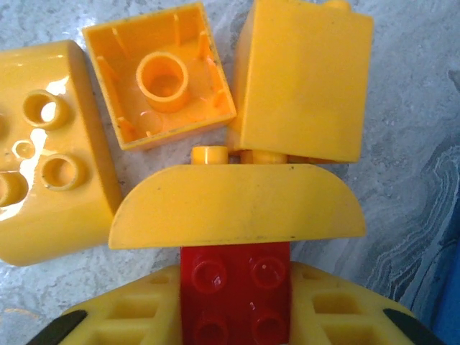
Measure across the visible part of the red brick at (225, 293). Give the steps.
Actual span ≈ 2.9 cm
Edges: (180, 293), (291, 293)
Apparent span = 291 − 180 = 111 px
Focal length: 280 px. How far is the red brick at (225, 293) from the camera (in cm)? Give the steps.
Depth = focal length × actual span ÷ apparent span = 280 × 2.9 ÷ 111 = 7.3 cm
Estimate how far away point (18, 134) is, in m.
0.07
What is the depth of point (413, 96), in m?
0.11
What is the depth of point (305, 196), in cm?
7.0
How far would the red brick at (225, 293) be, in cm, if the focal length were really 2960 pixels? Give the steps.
Depth = focal length × actual span ÷ apparent span = 2960 × 2.9 ÷ 111 = 77.3 cm
